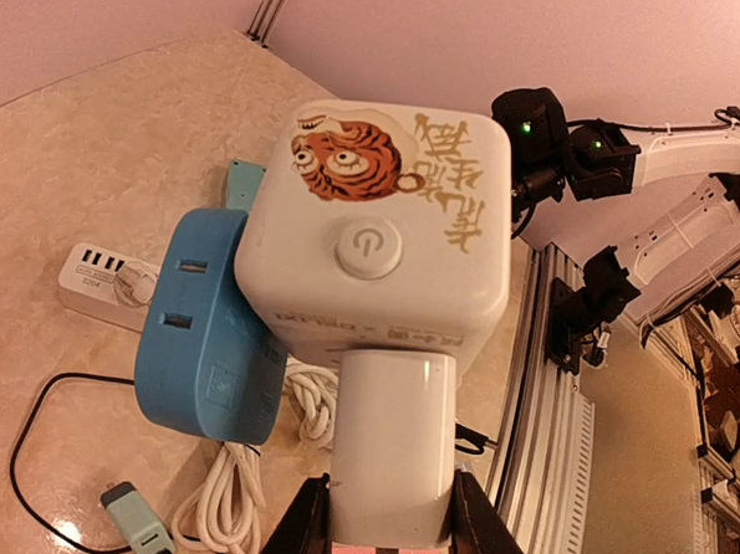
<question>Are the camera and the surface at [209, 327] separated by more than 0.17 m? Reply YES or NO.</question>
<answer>NO</answer>
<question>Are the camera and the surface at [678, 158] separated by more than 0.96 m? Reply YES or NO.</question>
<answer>NO</answer>
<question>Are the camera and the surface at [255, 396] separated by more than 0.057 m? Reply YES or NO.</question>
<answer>YES</answer>
